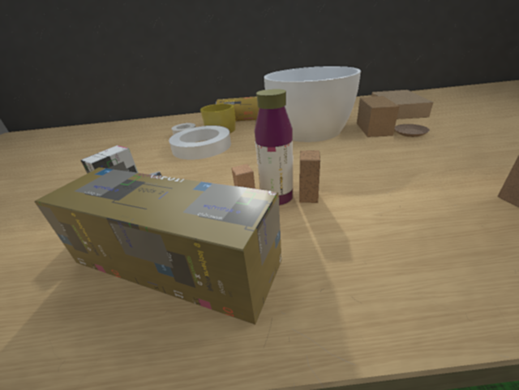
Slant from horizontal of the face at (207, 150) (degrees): 90
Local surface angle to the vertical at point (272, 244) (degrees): 0
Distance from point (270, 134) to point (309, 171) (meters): 0.06
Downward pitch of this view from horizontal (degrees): 33
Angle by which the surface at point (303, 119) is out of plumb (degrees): 13
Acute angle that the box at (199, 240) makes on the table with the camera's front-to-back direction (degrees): 65
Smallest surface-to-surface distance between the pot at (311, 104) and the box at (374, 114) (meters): 0.02
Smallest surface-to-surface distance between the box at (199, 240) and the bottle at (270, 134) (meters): 0.08
